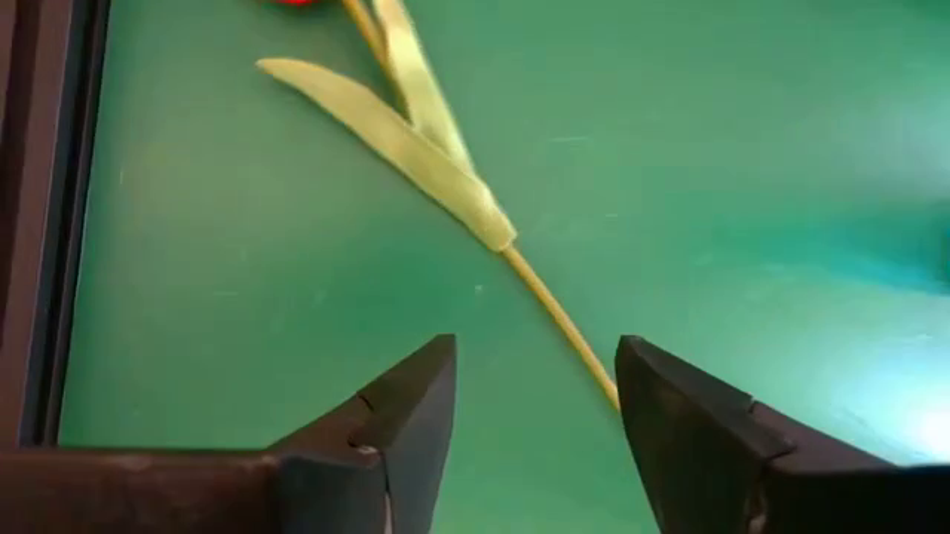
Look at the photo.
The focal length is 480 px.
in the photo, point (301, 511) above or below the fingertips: below
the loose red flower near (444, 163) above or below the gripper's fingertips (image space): above
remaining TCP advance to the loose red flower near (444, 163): 0.082 metres
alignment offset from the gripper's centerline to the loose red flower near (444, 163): 0.023 metres left, then 0.033 metres up
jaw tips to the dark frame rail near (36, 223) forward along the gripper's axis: 0.054 metres
